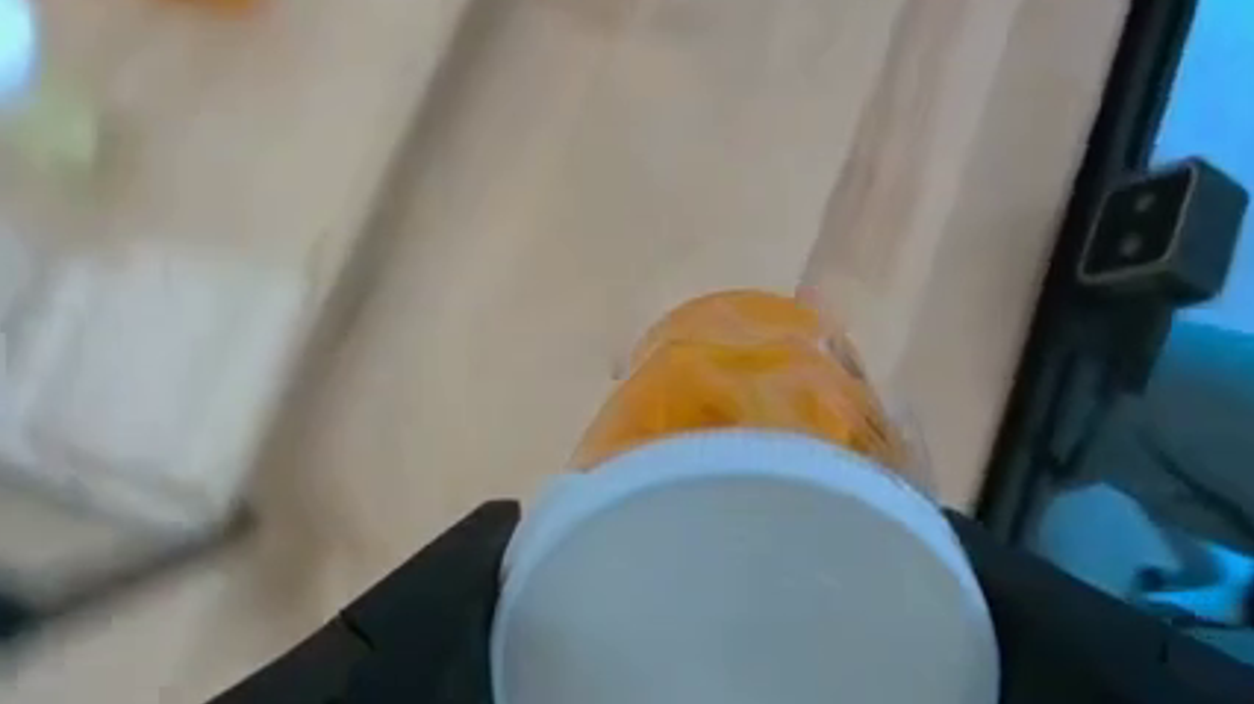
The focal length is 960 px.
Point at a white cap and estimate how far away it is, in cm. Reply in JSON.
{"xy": [743, 637], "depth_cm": 8.0}
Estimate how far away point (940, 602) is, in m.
0.079
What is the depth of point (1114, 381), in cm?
34.9
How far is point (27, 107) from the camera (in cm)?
24.6
